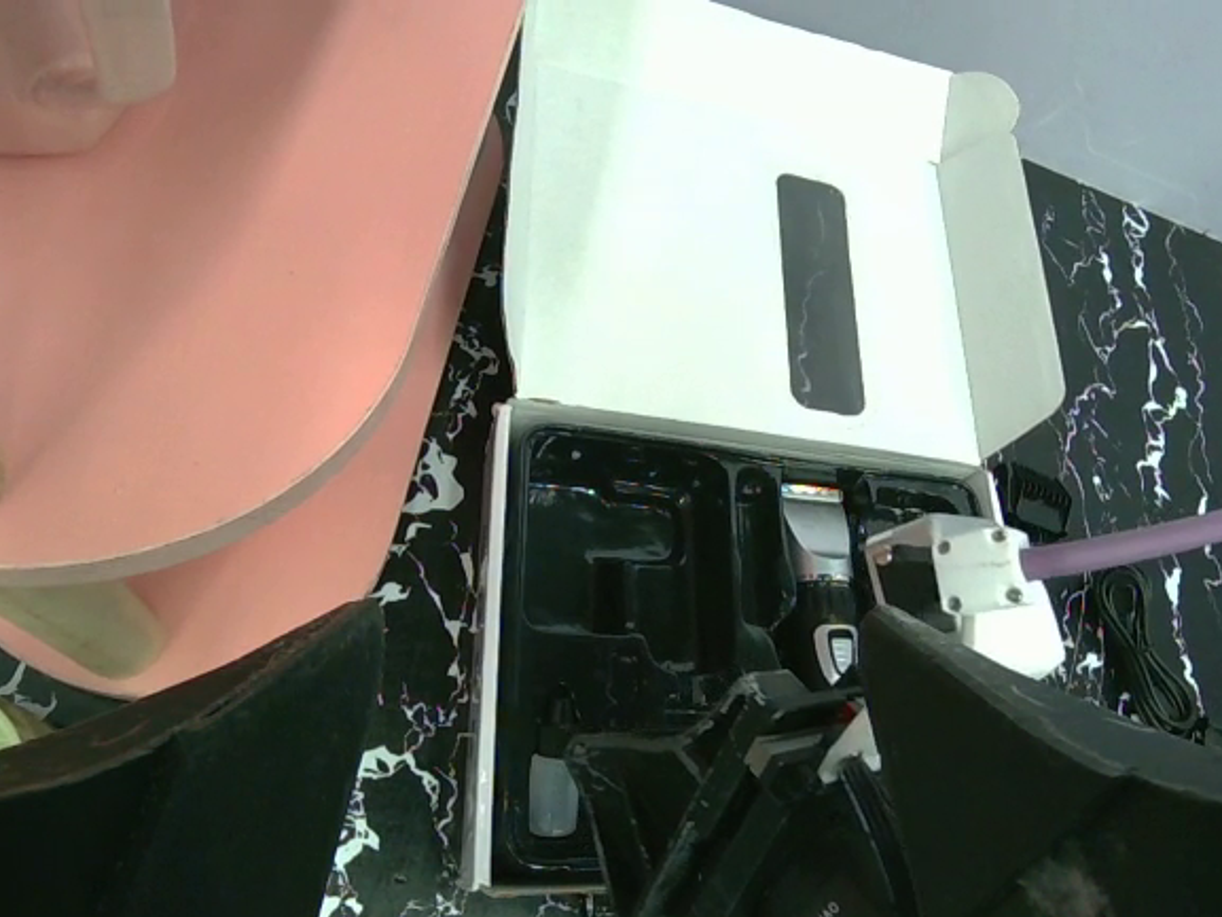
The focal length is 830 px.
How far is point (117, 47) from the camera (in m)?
0.145
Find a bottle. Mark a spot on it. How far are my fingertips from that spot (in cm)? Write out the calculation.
Where the fingertips would meet: pixel (619, 623), depth: about 14.9 cm
Bottle: pixel (553, 795), depth: about 33.2 cm
Forward = object depth - fingertip depth = 33.2 - 14.9 = 18.3 cm
Right of the fingertips: about -2.9 cm
Down from the fingertips: about 9.3 cm
Total distance = sqrt(forward^2 + right^2 + down^2) = sqrt(18.3^2 + (-2.9)^2 + 9.3^2) = 20.7 cm
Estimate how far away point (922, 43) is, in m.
0.593
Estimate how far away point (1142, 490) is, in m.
0.571
